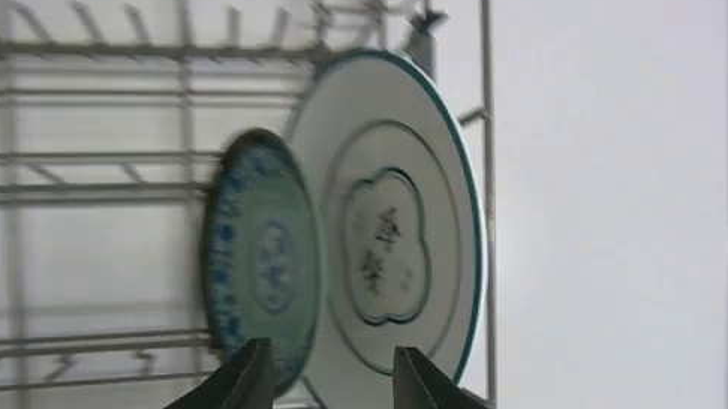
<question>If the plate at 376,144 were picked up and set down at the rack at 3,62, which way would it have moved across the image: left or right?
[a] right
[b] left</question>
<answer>[b] left</answer>
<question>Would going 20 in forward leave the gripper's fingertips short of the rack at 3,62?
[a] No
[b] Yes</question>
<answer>[a] No</answer>
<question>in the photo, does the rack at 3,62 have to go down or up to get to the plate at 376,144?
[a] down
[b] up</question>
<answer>[a] down</answer>
